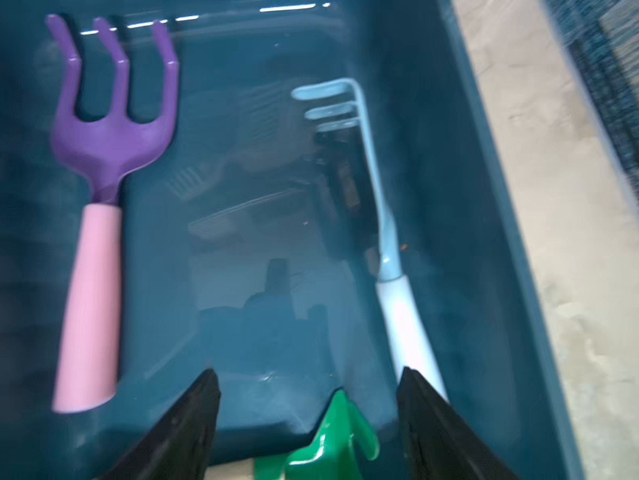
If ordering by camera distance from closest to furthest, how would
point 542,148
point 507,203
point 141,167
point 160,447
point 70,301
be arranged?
point 160,447 → point 507,203 → point 70,301 → point 141,167 → point 542,148

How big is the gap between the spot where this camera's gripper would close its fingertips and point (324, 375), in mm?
83

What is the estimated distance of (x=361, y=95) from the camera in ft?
0.619

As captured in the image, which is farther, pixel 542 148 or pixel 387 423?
pixel 542 148

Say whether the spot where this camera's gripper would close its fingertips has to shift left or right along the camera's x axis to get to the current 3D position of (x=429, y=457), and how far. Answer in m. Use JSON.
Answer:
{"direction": "right", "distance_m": 0.034}

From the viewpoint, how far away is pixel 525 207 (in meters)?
0.205

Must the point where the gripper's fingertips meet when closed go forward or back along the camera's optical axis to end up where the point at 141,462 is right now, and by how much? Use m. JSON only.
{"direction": "back", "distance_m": 0.036}

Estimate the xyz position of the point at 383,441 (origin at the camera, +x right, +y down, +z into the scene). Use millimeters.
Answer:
(40, 118, 171)

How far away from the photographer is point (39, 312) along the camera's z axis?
0.142 m

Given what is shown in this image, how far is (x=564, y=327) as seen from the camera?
0.647 ft

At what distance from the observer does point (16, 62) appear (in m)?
0.149

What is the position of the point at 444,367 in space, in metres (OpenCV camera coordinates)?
(0.076, 0.072, 0.167)

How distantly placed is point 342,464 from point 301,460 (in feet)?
0.080

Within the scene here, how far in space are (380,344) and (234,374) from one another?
3.72 inches

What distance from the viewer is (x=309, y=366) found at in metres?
0.172

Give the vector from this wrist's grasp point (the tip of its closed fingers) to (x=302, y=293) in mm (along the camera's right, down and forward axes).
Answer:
(-9, -18, 80)

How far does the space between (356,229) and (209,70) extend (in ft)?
0.467

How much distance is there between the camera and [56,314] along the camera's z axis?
14.9 centimetres

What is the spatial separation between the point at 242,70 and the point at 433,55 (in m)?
0.122

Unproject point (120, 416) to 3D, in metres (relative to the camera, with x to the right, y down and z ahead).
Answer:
(-0.116, 0.096, 0.154)

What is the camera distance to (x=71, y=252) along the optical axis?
6.18 inches

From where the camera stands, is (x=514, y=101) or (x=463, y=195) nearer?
(x=463, y=195)

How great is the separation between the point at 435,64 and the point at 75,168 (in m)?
0.214

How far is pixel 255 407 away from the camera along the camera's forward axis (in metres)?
0.166

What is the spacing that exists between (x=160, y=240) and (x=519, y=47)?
303mm

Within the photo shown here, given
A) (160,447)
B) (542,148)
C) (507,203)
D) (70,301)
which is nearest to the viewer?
(160,447)

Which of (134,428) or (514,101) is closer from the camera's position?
(134,428)
